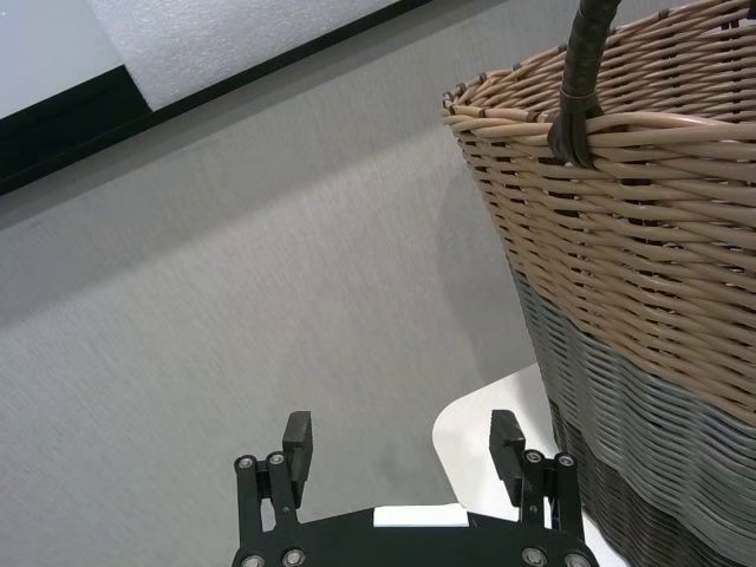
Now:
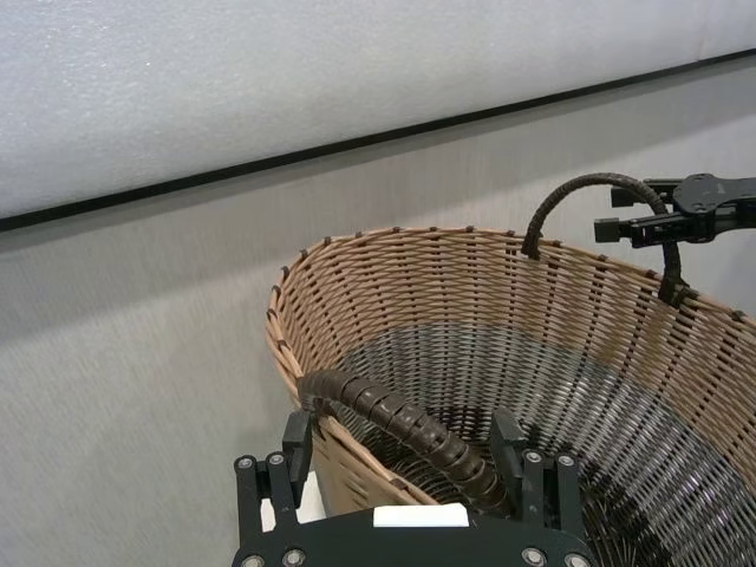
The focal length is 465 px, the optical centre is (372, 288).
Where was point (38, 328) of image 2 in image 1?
[238, 213]
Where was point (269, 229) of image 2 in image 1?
[437, 86]
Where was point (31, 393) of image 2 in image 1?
[240, 279]
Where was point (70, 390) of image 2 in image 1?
[270, 276]
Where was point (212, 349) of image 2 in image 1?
[392, 229]
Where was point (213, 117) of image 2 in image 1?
out of view
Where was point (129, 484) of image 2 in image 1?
[331, 377]
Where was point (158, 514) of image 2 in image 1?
[360, 411]
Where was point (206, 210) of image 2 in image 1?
[370, 71]
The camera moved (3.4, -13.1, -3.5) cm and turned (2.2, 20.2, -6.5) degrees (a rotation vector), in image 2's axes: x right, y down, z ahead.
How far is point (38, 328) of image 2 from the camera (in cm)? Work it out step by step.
Same point in image 1: (238, 213)
Lens distortion: small
Without the rotation = (238, 213) rotated by (-2.2, -20.2, 6.5) degrees = (44, 191)
Parallax in y = 191 - 328 = -137 px
Pixels from centre = 191 - 288 = -97 px
Depth = (focal length · move down - pixels from centre · move ahead) / parallax = (465 · (-13.1) - (-97) · (-3.5)) / (-137) = (-6091.5 - 339.5) / (-137) = -6431 / (-137) = 46.9 cm
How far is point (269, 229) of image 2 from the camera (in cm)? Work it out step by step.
Same point in image 1: (437, 86)
Lens distortion: small
Without the rotation = (437, 86) rotated by (-2.2, -20.2, 6.5) degrees = (293, 105)
Parallax in y = 105 - 229 = -124 px
Pixels from centre = 105 - 288 = -183 px
Depth = (focal length · move down - pixels from centre · move ahead) / parallax = (465 · (-13.1) - (-183) · (-3.5)) / (-124) = (-6091.5 - 640.5) / (-124) = -6732 / (-124) = 54.3 cm
